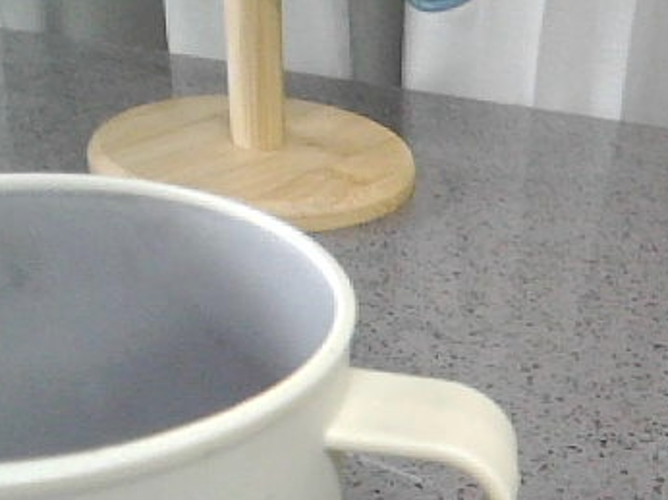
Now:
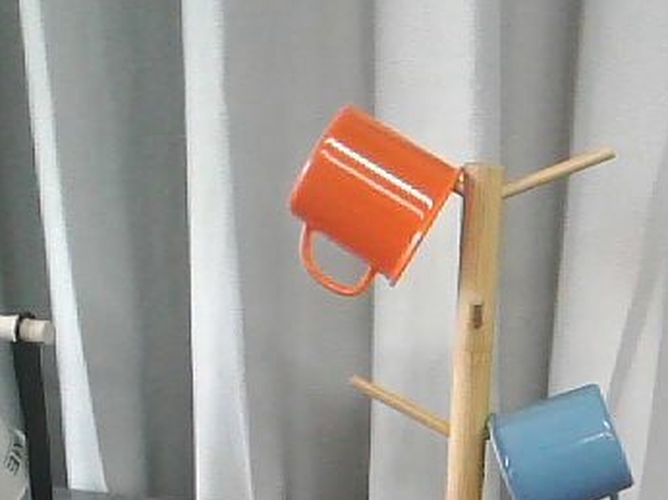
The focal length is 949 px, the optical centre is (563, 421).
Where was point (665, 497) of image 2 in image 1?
[579, 29]
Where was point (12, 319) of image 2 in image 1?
out of view
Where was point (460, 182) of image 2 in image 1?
out of view
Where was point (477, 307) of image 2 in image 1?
out of view
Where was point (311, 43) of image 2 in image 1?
out of view
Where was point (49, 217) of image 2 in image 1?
out of view
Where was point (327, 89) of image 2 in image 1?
out of view
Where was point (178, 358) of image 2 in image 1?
out of view
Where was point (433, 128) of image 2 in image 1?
out of view
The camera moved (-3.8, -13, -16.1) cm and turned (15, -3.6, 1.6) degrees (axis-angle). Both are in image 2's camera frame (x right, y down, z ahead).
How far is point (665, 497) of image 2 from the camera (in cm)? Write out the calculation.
Same point in image 1: (579, 29)
Lens distortion: small
Corrected for the turn = (579, 29) rotated by (-15, 3.6, -1.6) degrees = (629, 295)
Parallax in y = 295 - 497 = -202 px
Pixels from centre = 295 - 421 = -126 px
Depth = (focal length × move down - pixels from centre × move ahead) / parallax = (949 × (-13) - (-126) × (-16.1)) / (-202) = (-12337 - 2028.6) / (-202) = -14365.6 / (-202) = 71.1 cm
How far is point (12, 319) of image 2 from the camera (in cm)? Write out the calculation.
Same point in image 1: out of view, so can't triangulate
Depth by eye ≈ 54.3 cm
